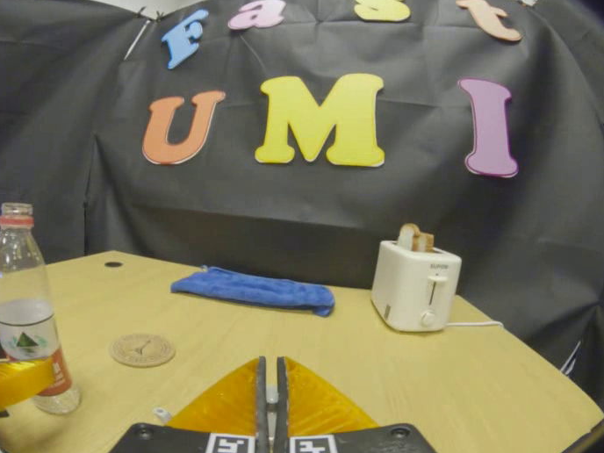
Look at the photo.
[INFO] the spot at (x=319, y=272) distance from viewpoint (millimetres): 719
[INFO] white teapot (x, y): Not in this picture
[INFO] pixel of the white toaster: (x=416, y=290)
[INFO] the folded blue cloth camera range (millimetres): 569
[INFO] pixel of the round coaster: (x=141, y=350)
